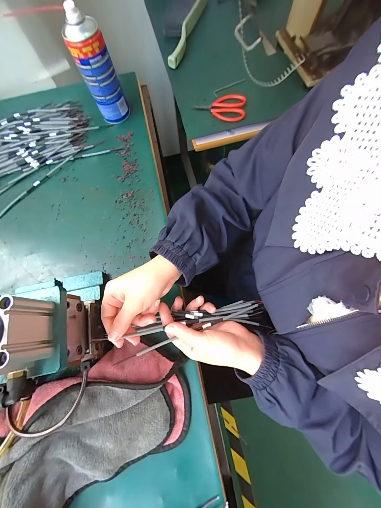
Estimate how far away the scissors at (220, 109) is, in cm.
48.6
